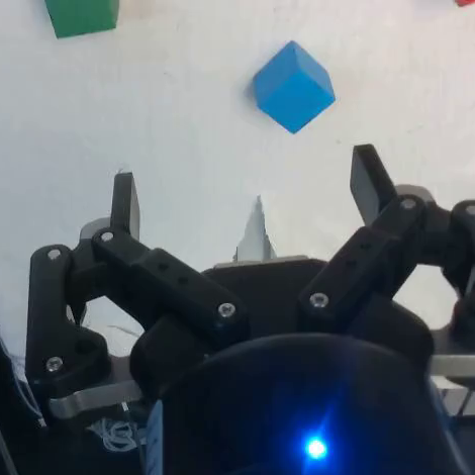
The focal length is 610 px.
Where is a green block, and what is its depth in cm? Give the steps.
Pixel: (83, 16)
Endpoints: (51, 19), (117, 19)
Size in pixels = 117 - 51 = 66 px
True size ≈ 5.3 cm
Depth = focal length * true size / size in pixels = 610 * 5.3 / 66 = 49.0 cm
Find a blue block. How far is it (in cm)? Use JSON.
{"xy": [292, 87], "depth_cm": 52.4}
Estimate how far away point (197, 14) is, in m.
0.534
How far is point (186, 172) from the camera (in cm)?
66.0
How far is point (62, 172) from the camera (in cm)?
66.5
